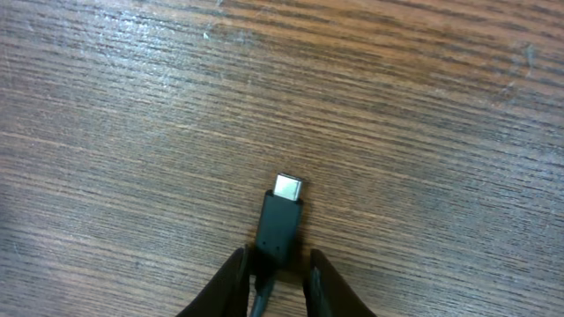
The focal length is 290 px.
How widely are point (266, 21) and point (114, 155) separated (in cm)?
6.5

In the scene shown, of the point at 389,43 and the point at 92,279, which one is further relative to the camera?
the point at 92,279

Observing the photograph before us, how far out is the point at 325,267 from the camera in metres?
0.08

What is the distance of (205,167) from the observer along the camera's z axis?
93mm

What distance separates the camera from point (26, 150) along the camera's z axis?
97mm

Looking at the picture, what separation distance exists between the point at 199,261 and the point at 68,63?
0.254 feet

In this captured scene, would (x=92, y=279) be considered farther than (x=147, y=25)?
Yes

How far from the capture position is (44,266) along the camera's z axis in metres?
0.11

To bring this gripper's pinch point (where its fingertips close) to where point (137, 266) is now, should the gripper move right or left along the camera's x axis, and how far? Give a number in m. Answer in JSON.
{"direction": "left", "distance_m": 0.051}

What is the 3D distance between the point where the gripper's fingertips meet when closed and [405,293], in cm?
4.5

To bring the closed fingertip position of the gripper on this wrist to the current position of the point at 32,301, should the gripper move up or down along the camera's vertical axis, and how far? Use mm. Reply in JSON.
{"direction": "down", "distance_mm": 21}

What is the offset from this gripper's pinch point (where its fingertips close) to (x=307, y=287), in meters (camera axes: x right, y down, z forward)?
(0.010, 0.010, 0.002)

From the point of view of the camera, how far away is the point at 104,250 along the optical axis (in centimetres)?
10.3

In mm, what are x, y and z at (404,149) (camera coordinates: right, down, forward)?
(38, -3, 87)

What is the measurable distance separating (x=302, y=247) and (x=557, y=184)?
80 mm

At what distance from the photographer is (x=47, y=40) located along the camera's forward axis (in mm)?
89

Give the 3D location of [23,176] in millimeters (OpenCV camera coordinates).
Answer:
(-90, 7, 99)

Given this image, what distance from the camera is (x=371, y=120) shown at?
86mm

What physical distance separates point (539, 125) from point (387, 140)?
0.04m

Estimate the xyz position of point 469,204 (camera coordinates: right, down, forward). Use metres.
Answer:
(0.059, 0.015, 0.089)

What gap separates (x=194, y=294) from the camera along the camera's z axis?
0.339ft

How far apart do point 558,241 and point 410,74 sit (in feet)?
0.23

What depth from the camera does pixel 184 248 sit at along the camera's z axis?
0.327 feet

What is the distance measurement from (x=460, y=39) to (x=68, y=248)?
0.15 metres
